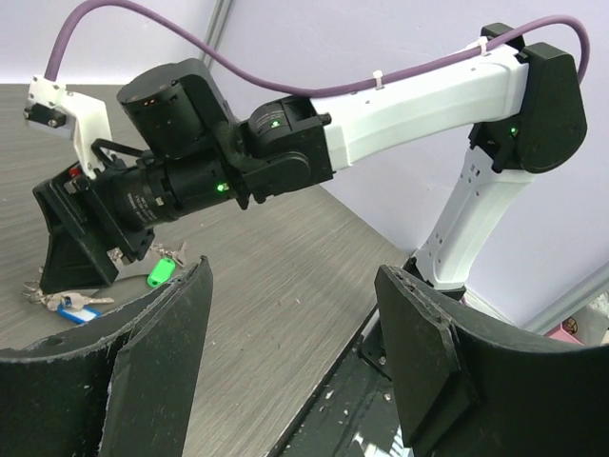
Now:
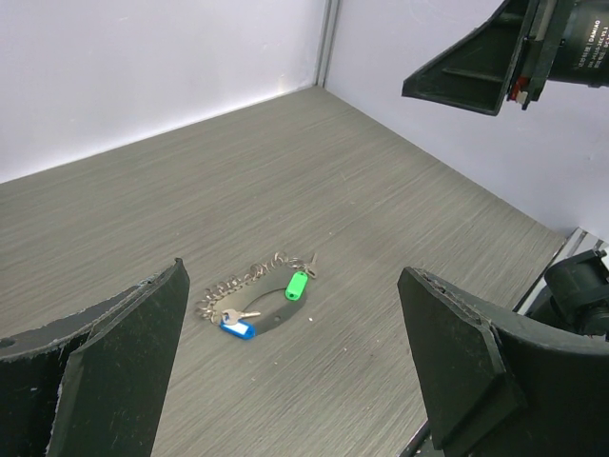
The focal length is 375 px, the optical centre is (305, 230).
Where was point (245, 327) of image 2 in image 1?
[93, 314]
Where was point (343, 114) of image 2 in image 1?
hidden
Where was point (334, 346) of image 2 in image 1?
hidden
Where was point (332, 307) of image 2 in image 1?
hidden
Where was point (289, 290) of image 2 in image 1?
[152, 277]
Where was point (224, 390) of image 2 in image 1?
hidden
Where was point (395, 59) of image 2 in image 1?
[278, 75]
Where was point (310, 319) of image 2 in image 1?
hidden
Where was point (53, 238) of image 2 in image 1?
out of view
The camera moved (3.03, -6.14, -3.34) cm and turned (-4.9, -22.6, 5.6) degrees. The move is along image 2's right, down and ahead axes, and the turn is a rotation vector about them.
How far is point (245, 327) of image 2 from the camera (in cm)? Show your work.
Same point in image 1: (93, 314)
Lens distortion: small
Corrected for the turn = (93, 314) rotated by (4.9, 22.6, -5.6) degrees = (268, 283)
Shift in y = 283 − 327 = -44 px
Pixels from centre = 283 − 230 = 53 px
Depth = (focal length × move down − pixels from centre × move ahead) / shift = (375 × (-6.14) − 53 × (-3.34)) / (-44) = (-2302.5 − (-177.02)) / (-44) = -2125.48 / (-44) = 48.3 cm
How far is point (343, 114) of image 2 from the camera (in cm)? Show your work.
Same point in image 1: hidden, so can't triangulate
Estimated depth ≈ 92.5 cm
